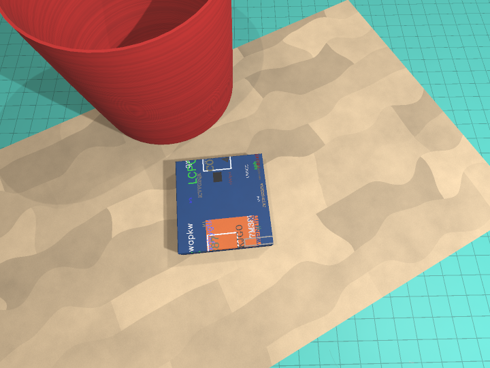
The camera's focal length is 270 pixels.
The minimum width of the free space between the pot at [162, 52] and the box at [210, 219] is 35 mm.
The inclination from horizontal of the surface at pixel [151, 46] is 90 degrees.
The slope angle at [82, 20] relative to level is 88 degrees.
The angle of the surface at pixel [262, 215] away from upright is 90 degrees.
